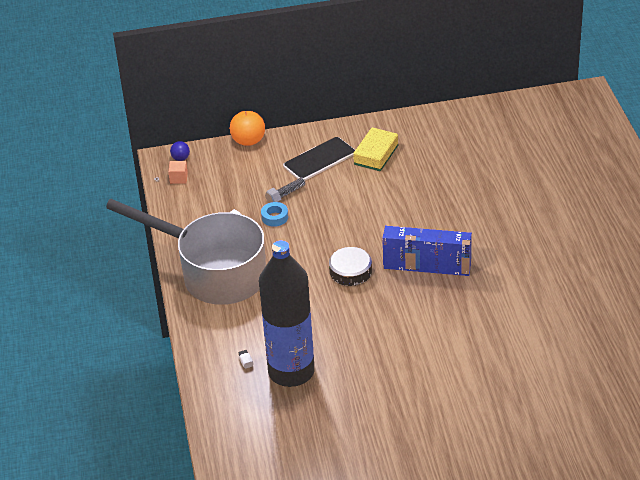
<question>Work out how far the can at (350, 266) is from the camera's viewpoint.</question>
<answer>313 centimetres</answer>
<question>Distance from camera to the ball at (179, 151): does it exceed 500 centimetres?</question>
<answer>No</answer>
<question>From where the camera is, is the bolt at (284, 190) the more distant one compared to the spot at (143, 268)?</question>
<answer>No</answer>
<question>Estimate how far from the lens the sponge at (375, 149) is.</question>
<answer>340 centimetres</answer>
